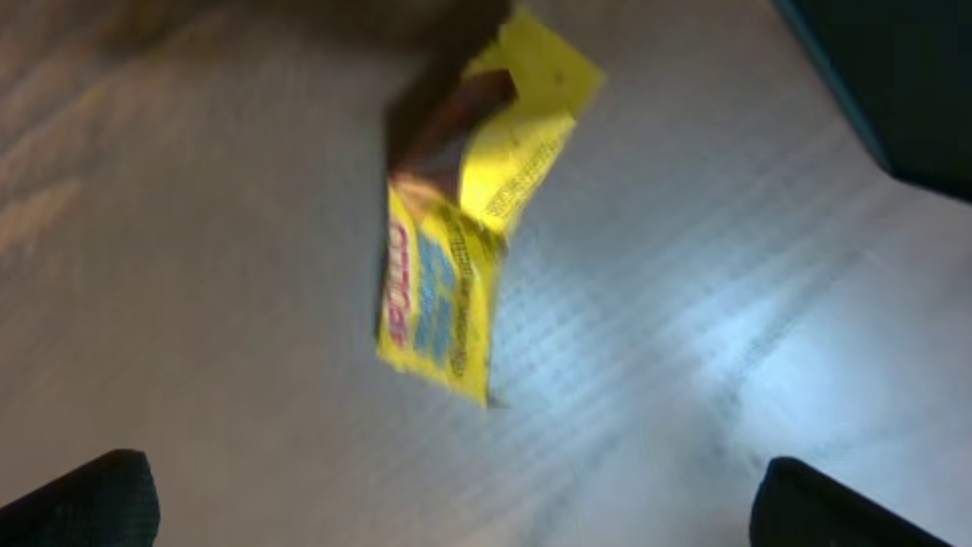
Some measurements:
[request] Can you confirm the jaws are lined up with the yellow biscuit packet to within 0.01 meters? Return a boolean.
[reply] False
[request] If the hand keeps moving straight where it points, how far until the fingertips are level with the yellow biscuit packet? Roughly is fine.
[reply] 0.08 meters
